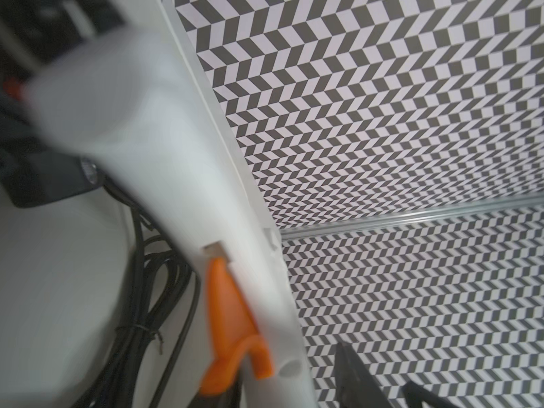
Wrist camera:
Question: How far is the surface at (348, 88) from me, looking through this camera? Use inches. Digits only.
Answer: 15.6

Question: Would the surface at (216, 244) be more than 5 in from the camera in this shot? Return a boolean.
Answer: false

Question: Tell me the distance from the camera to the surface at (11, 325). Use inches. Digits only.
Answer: 3.8

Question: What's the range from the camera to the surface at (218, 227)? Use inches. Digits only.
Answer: 2.7

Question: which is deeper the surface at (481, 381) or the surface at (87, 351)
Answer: surface at (481, 381)

